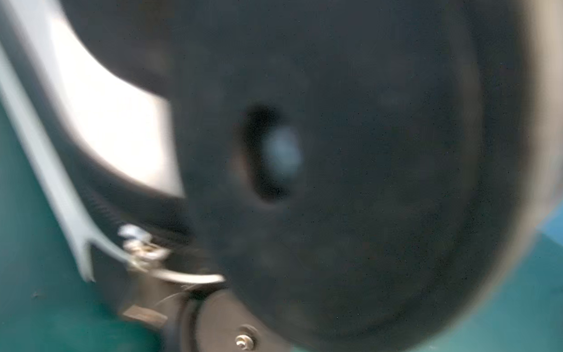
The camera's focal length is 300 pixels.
[request] I'd like to know how much farther the spot at <88, 336> is than the spot at <110, 172> from where the camera is.
A. 16 cm
B. 6 cm
C. 4 cm
D. 10 cm
[reply] B.
[request] How far back from the lens is the spot at <125, 122>?
A. 11 cm
B. 8 cm
[reply] B.
[request] distance from camera to the spot at <526, 323>?
A. 9 cm
B. 35 cm
C. 18 cm
[reply] B.
[request] Depth estimate for the spot at <499, 346>, please.
A. 10 cm
B. 30 cm
C. 17 cm
[reply] B.
[request] The spot at <207, 348> vs the spot at <55, 267>: is the first one farther from the camera?
A. No
B. Yes
[reply] A.
[request] Judging from the image, how far is the spot at <88, 336> from the spot at <55, 267>?
A. 5 cm
B. 2 cm
C. 9 cm
[reply] A.
[request] Next, the distance between the spot at <526, 323> and the spot at <110, 172>.
A. 214 cm
B. 126 cm
C. 44 cm
D. 75 cm
[reply] C.
